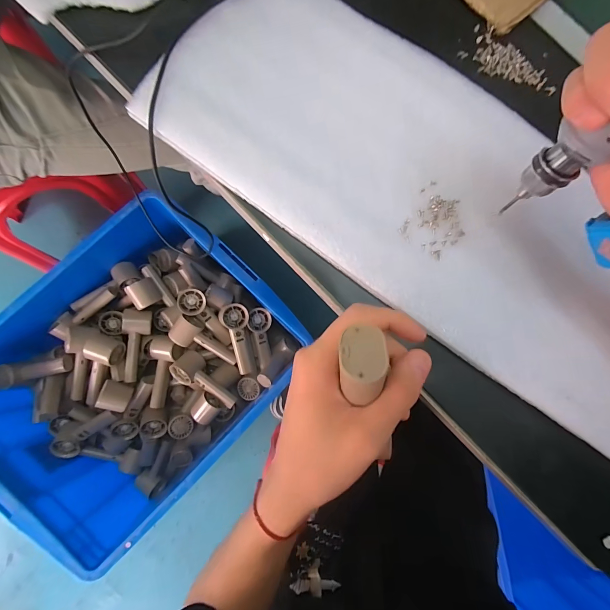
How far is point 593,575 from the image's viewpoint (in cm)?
84.2

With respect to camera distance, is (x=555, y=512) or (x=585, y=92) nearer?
(x=585, y=92)

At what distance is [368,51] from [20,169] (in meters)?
0.541

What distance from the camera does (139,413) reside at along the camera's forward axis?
2.339ft

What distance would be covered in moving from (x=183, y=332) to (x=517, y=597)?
1098 mm

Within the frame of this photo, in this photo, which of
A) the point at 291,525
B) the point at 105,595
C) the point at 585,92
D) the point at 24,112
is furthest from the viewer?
the point at 105,595

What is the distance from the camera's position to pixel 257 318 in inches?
28.71

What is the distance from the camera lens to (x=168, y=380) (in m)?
0.705

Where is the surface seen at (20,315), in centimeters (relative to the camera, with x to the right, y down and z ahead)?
(-55.8, 2.0, 62.3)

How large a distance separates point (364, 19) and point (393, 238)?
0.186m

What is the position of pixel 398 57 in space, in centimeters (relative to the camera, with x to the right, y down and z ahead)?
(7.7, -20.2, 25.9)

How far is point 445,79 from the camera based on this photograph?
0.854 ft

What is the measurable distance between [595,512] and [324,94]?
38.1 centimetres

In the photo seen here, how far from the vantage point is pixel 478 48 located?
0.279 metres

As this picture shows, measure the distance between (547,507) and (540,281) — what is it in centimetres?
17.0

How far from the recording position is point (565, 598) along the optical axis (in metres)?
0.822

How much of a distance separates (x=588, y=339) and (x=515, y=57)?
247 millimetres

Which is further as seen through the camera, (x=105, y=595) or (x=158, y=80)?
(x=105, y=595)

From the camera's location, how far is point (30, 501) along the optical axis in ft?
1.767

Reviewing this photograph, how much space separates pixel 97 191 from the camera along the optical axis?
694mm

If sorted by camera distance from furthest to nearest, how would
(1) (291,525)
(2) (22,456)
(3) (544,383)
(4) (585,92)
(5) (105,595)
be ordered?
1. (5) (105,595)
2. (2) (22,456)
3. (3) (544,383)
4. (1) (291,525)
5. (4) (585,92)

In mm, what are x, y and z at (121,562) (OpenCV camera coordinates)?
(-497, 698, 860)

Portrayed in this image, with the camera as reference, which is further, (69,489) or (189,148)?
(69,489)
